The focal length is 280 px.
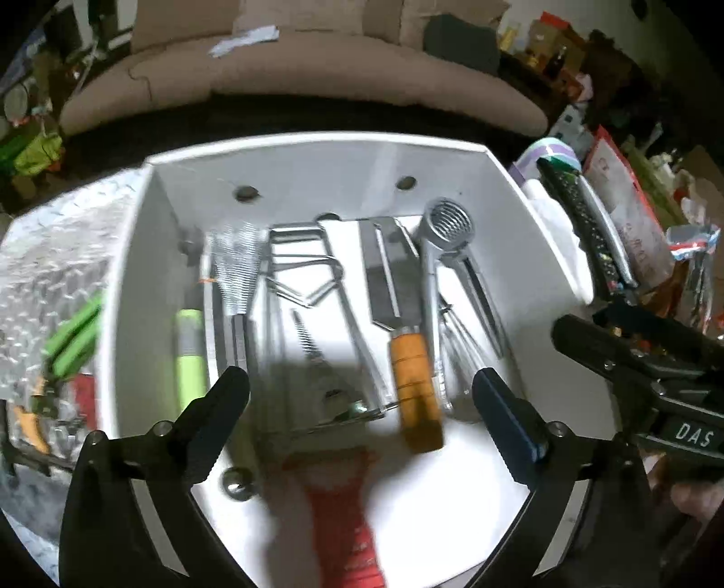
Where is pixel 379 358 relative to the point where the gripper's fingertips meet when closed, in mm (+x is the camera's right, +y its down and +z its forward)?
(16, 20, 95)

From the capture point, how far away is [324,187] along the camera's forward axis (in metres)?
0.232

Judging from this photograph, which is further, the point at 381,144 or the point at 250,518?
the point at 381,144

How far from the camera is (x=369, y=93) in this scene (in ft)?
2.171

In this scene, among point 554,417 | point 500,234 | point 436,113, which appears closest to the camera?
point 554,417

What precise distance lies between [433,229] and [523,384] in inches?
6.85

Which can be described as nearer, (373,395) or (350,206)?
(373,395)

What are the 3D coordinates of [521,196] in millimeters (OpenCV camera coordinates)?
(143, -84, 208)

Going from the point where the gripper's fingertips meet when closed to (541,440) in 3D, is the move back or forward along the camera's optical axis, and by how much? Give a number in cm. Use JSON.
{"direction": "back", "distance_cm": 7.0}

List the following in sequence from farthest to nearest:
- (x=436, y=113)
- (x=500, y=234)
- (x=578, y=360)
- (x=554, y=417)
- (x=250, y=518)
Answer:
(x=436, y=113) → (x=500, y=234) → (x=554, y=417) → (x=250, y=518) → (x=578, y=360)

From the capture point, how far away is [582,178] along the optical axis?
237 mm

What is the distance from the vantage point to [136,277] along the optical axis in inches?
5.25

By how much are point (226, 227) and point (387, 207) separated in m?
0.160

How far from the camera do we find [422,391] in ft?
0.647

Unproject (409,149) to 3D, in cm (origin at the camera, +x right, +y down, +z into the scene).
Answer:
(4.2, -12.2, 21.5)

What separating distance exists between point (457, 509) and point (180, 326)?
0.898 feet

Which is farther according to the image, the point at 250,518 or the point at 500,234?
the point at 500,234

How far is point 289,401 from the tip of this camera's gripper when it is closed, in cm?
9.5

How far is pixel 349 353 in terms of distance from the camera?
0.222m

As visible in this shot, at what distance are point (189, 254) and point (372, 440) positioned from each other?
22.1 centimetres

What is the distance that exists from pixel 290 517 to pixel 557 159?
487 millimetres

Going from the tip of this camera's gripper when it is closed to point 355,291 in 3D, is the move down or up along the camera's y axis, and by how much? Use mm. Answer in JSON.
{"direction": "up", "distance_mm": 36}

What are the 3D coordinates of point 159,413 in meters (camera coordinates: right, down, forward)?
(-0.125, 0.076, 0.129)

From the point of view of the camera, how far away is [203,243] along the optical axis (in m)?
0.228

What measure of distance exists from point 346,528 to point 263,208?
0.275m

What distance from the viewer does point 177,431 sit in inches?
2.53

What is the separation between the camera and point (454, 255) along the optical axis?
25.3cm
